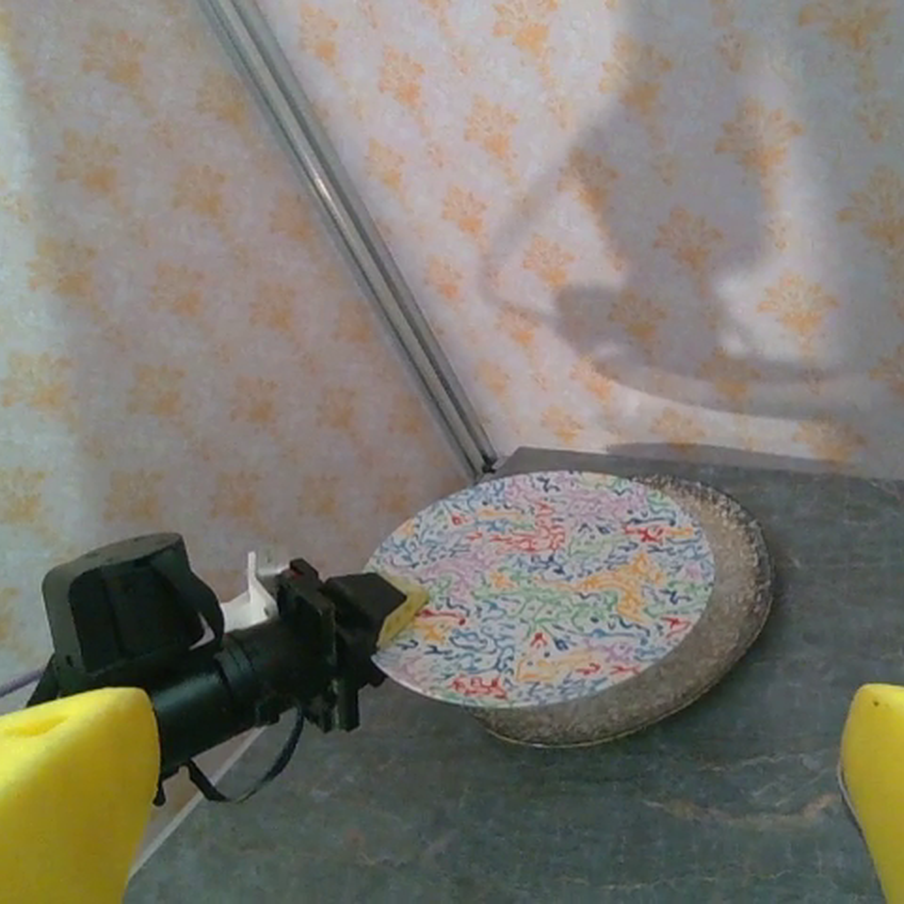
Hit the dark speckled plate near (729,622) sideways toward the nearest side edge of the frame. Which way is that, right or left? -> right
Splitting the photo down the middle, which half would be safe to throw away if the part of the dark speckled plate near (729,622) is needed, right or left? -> left
